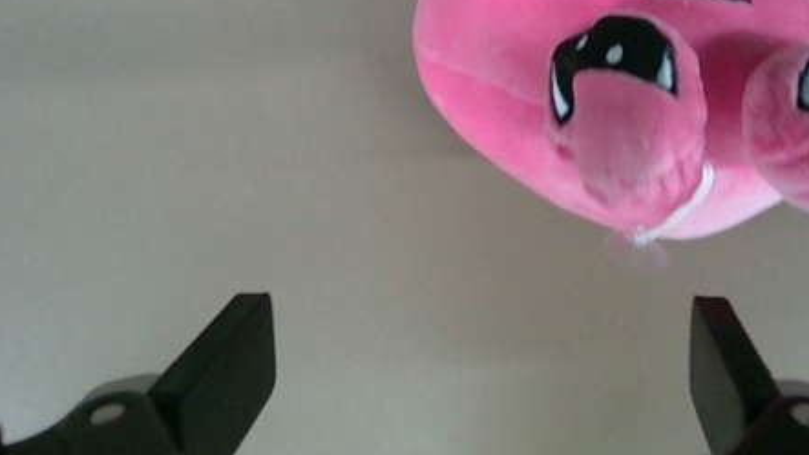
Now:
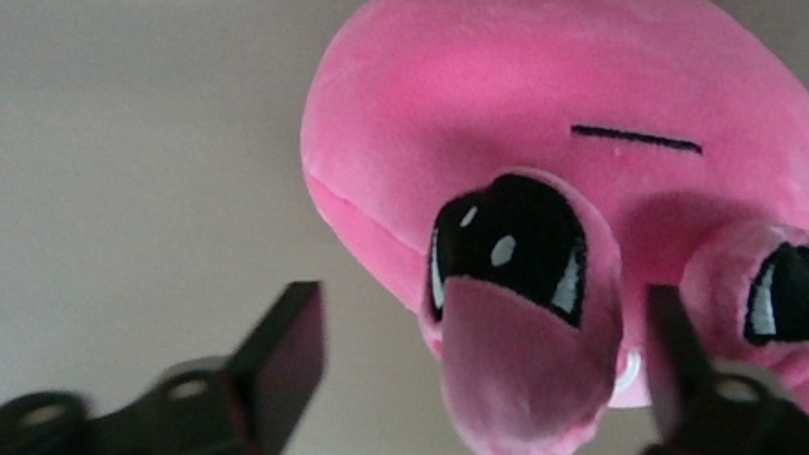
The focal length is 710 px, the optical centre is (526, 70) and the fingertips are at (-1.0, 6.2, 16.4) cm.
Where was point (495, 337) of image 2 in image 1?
[619, 101]
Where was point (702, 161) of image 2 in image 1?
[752, 9]
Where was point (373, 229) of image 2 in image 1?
[489, 92]
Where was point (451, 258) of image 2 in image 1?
[574, 67]
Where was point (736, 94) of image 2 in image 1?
out of view
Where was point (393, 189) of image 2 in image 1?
[506, 53]
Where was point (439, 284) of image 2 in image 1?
[560, 96]
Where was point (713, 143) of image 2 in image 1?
out of view
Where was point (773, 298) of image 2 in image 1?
out of view
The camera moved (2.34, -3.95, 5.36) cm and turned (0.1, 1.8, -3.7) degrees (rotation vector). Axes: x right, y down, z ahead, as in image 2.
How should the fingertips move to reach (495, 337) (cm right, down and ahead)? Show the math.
In image 1: (619, 101)
Lens distortion: small
Without the rotation = (619, 101) rotated by (-0.1, -1.8, 3.7) degrees = (594, 107)
Shift in y = 107 − 337 = -230 px
Pixels from centre = 107 − 70 = 37 px
Depth = (focal length × move down − pixels from centre × move ahead) ÷ shift = (710 × (-3.95) − 37 × 5.36) ÷ (-230) = (-2804.5 − 198.32) ÷ (-230) = -3002.82 ÷ (-230) = 13.1 cm
Right of the camera = (x − centre x) × depth ÷ focal length = (495 − 526) × 13.1 ÷ 710 = -0.6 cm
Down from the camera = (y − centre y) × depth ÷ focal length = (337 − 70) × 13.1 ÷ 710 = 4.9 cm
Offset = (right, down, depth) − fingertips = (-0.6, 4.9, 13.1) − (-1.0, 6.2, 16.4) = (0.4, -1.3, -3.3) cm
Between the fingers? maybe
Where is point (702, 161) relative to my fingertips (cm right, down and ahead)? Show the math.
In image 1: (752, 9)
Lens distortion: small
Without the rotation = (752, 9) rotated by (-0.1, -1.8, 3.7) degrees = (731, 25)
Shift in y = 25 − 161 = -136 px
Pixels from centre = 25 − 70 = -45 px
Depth = (focal length × move down − pixels from centre × move ahead) ÷ shift = (710 × (-3.95) − (-45) × 5.36) ÷ (-136) = (-2804.5 − (-241.2)) ÷ (-136) = -2563.3 ÷ (-136) = 18.8 cm
Right of the camera = (x − centre x) × depth ÷ focal length = (702 − 526) × 18.8 ÷ 710 = 4.7 cm
Down from the camera = (y − centre y) × depth ÷ focal length = (161 − 70) × 18.8 ÷ 710 = 2.4 cm
Offset = (right, down, depth) − fingertips = (4.7, 2.4, 18.8) − (-1.0, 6.2, 16.4) = (5.7, -3.8, 2.4) cm
Between the fingers? no
